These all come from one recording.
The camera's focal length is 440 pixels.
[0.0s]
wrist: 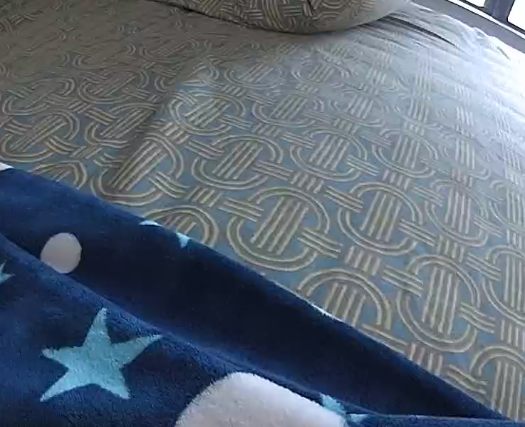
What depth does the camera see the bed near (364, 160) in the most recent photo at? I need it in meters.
0.399

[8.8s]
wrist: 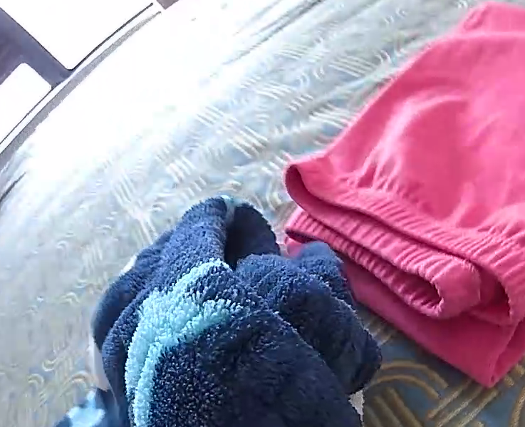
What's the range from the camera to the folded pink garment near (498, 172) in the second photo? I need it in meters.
0.196

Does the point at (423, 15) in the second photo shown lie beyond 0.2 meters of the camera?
yes

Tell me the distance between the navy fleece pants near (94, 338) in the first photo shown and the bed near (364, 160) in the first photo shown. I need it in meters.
0.294

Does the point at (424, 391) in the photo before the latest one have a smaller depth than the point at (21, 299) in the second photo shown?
yes

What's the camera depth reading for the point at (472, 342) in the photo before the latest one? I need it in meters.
0.268

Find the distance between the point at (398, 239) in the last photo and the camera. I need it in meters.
0.184

